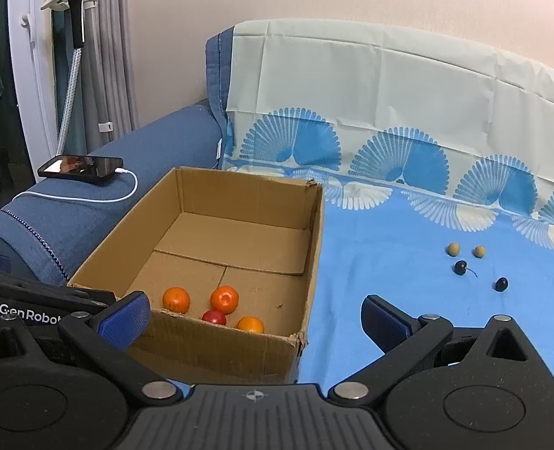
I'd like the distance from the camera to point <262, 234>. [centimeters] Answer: 61.0
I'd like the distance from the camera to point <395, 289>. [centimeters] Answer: 53.8
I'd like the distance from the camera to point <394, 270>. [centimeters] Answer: 57.9
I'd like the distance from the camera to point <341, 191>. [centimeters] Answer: 80.8
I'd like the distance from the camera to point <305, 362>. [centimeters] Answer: 41.3
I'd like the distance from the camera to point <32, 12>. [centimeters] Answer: 72.2
